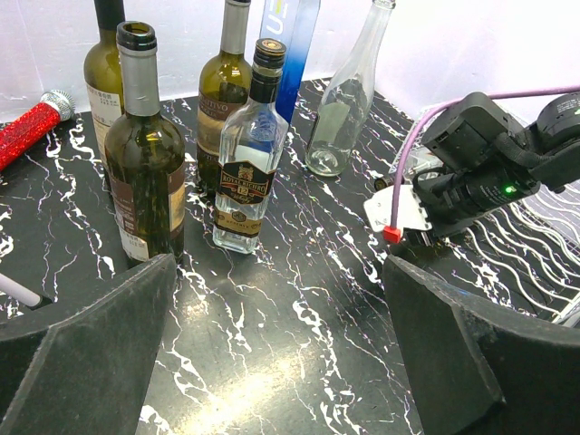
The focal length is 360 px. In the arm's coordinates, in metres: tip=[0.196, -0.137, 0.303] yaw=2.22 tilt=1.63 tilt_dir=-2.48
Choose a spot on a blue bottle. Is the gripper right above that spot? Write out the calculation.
Blue bottle: pixel (288, 22)
Where the gripper would land: (217, 432)
Offset right in the image ≈ 0.018 m
Offset up in the image ≈ 0.441 m
Image right, in the arm's axes = (cos(yaw), sin(yaw)) = (cos(2.22), sin(2.22)) = (-0.605, 0.797)
Image up, in the arm's axes = (-sin(yaw), cos(yaw)) = (-0.797, -0.605)
Move = offset right × image right + offset up × image up = 0.018 × (-0.605, 0.797) + 0.441 × (-0.797, -0.605) = (-0.362, -0.252) m
New position = tip + move = (0.196, -0.137) + (-0.362, -0.252) = (-0.166, -0.389) m
Length of the move = √((-0.362)² + (-0.252)²) = 0.441 m
Lined up (within 0.02 m)? 0.441 ≥ 0.02, so no
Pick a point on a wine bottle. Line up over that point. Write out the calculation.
Wine bottle: pixel (227, 76)
Where the gripper would land: (217, 432)
Offset right in the image ≈ -0.049 m (as if seen from straight overhead; perspective puts the point's pixel right of the landing spot)
Offset up in the image ≈ 0.334 m
Image right, in the arm's axes = (cos(yaw), sin(yaw)) = (cos(2.22), sin(2.22)) = (-0.605, 0.797)
Image up, in the arm's axes = (-sin(yaw), cos(yaw)) = (-0.797, -0.605)
Move = offset right × image right + offset up × image up = -0.049 × (-0.605, 0.797) + 0.334 × (-0.797, -0.605) = (-0.237, -0.241) m
New position = tip + move = (0.196, -0.137) + (-0.237, -0.241) = (-0.041, -0.378) m
Length of the move = √((-0.237)² + (-0.241)²) = 0.338 m
Lined up already (within 0.02 m)? 0.338 ≥ 0.02, so no
